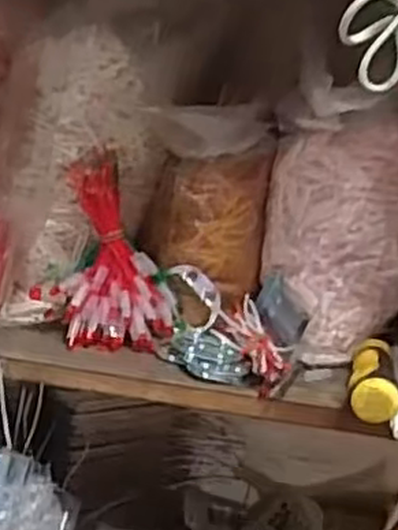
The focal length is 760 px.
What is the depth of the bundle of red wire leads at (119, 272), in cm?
52.4
